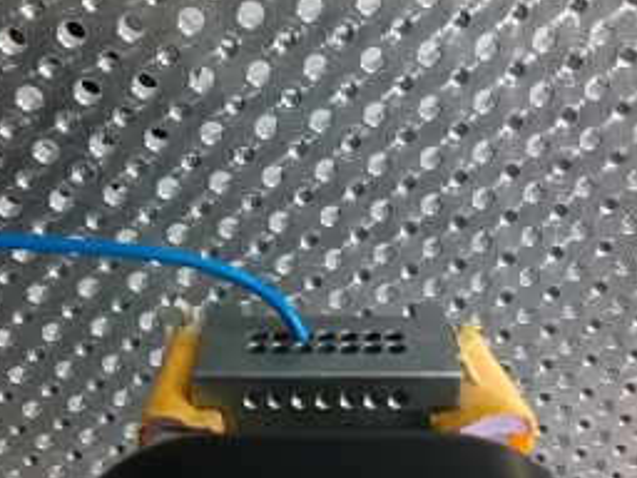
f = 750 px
Input: Estimate the camera's range to the perforated table at (531, 115). (in cm) Leave out the unit.
Output: 27.9
Input: What depth does the camera see the grey connector at (327, 359) at? (in cm) Leave out the unit.
Output: 12.5
Input: Is it the case that the spot at (476, 431) is closer to the camera than the spot at (95, 205)? Yes or no?
Output: yes
Input: How far does the camera sit from the spot at (8, 38)? (in cm) Leave out the unit.
Output: 25.1
Input: Which object, the spot at (98, 73) or the spot at (421, 334), has more distance to the camera?
Output: spot at (98, 73)
Input: Work out how far the spot at (583, 352) is from the camera's viewpoint. (in cm) Leave out the unit.
Output: 33.9
